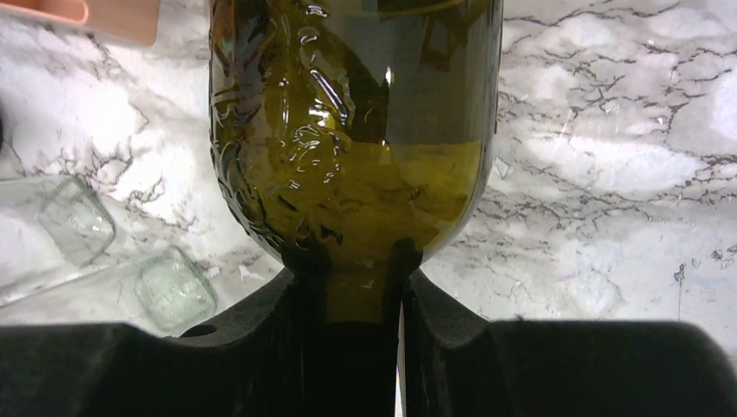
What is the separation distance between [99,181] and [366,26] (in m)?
0.236

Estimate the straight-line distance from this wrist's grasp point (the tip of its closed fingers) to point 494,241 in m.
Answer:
0.085

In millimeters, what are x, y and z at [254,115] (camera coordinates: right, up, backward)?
(-28, 23, -92)

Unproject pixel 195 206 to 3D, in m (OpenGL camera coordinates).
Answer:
(-0.107, 0.003, -0.230)

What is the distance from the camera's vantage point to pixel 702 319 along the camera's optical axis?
0.182m

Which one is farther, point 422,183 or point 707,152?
point 707,152

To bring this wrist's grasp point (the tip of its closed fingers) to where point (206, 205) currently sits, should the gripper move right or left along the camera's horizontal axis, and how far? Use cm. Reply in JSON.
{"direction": "left", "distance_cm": 9.4}

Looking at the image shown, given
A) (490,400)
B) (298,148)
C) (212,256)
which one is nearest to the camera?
(490,400)

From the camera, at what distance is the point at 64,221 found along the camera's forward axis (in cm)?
25.2

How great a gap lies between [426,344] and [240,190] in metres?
0.059

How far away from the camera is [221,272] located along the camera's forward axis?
23.4 centimetres

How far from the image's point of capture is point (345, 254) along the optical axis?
3.86 inches

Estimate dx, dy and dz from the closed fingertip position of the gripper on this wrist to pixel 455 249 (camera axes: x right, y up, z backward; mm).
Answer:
(51, -2, -52)

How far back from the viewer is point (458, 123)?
9.4 cm

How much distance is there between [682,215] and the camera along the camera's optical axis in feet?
0.579

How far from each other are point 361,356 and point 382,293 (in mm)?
21

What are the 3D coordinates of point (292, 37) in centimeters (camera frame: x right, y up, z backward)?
(-1.8, 4.0, -8.7)

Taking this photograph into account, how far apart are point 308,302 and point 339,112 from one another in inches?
2.18

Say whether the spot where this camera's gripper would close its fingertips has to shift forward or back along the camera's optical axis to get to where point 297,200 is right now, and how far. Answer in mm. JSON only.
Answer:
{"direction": "back", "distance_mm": 56}

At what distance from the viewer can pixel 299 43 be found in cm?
8.7

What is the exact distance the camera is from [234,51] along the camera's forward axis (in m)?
0.093

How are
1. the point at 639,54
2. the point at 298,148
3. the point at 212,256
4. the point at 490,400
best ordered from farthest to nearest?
the point at 212,256
the point at 639,54
the point at 298,148
the point at 490,400

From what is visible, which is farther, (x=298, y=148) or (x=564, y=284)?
(x=564, y=284)

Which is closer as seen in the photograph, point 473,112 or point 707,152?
point 473,112

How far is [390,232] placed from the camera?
96 mm

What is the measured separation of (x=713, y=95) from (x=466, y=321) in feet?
0.577

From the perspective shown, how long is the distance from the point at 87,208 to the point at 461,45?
0.263m
